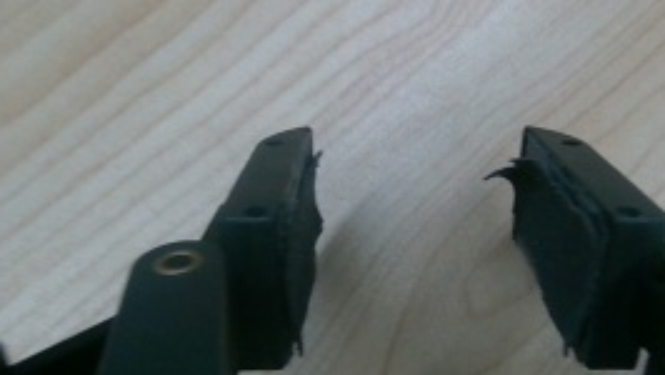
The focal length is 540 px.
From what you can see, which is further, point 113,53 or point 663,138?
point 113,53

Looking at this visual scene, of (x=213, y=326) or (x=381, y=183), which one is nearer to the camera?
(x=213, y=326)

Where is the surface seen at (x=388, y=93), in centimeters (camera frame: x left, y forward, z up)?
(-1.4, 13.0, 2.3)

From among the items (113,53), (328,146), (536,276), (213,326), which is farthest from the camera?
(113,53)

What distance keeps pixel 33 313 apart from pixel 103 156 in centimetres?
3.9

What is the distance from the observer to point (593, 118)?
118 mm

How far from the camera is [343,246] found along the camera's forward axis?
0.118 meters

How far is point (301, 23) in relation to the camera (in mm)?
142

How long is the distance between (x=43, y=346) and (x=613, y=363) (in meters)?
0.113

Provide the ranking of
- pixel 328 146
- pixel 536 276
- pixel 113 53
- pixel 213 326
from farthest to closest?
pixel 113 53
pixel 328 146
pixel 536 276
pixel 213 326

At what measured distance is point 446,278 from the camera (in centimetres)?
11.1

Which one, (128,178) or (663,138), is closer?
(663,138)

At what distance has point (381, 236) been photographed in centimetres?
11.7

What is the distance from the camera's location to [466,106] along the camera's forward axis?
0.409ft

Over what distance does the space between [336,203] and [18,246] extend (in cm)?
7.5

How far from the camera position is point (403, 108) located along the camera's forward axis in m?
0.127

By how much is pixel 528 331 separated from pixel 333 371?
39mm

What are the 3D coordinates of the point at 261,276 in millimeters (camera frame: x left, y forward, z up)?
(10, 77, -12)

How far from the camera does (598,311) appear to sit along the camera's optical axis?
74 millimetres

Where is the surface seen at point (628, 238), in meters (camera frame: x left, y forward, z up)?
(-0.040, 0.070, -0.007)

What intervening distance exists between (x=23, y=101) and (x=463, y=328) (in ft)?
0.411

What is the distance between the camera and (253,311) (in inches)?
3.09

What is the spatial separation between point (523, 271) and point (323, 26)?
7.9cm
